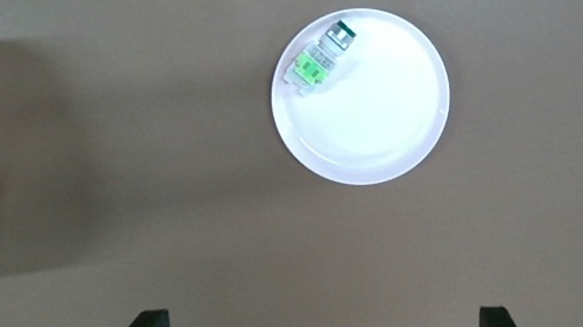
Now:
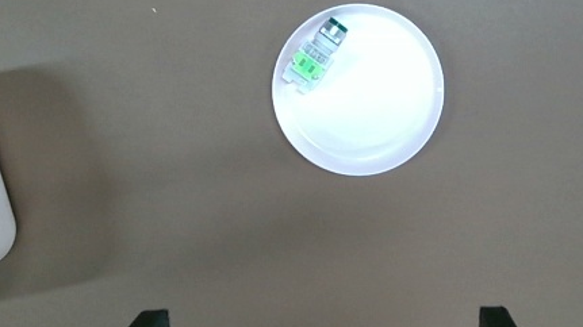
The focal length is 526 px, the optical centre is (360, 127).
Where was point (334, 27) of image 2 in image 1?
[342, 31]
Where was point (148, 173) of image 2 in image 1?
[133, 163]
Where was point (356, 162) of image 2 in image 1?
[356, 170]
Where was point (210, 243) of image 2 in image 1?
[194, 239]
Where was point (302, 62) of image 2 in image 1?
[306, 66]
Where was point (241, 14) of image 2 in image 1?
[244, 6]
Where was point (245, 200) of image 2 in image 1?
[234, 198]
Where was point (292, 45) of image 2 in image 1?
[297, 45]
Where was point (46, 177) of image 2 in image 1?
[23, 159]
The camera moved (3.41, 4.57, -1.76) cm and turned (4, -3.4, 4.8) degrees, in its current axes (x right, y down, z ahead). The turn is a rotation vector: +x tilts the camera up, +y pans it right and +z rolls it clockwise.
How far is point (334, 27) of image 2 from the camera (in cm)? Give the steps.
In image 1: (342, 31)
Lens distortion: small
Corrected for the turn = (342, 31) rotated by (-4, 3.4, -4.8) degrees = (367, 69)
Disparity in y = 69 - 27 = 42 px
Pixels from centre = 69 - 127 = -58 px
Depth = (focal length * move down - pixels from centre * move ahead) / disparity = (526 * 4.57 - (-58) * (-1.76)) / 42 = (2403.82 - 102.08) / 42 = 2301.74 / 42 = 54.8 cm
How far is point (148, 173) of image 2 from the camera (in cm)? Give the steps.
In image 1: (133, 163)
Lens distortion: small
Corrected for the turn = (133, 163) rotated by (-4, 3.4, -4.8) degrees = (173, 216)
Disparity in y = 216 - 173 = 43 px
Pixels from centre = 216 - 127 = 89 px
Depth = (focal length * move down - pixels from centre * move ahead) / disparity = (526 * 4.57 - 89 * (-1.76)) / 43 = (2403.82 - (-156.64)) / 43 = 2560.46 / 43 = 59.5 cm
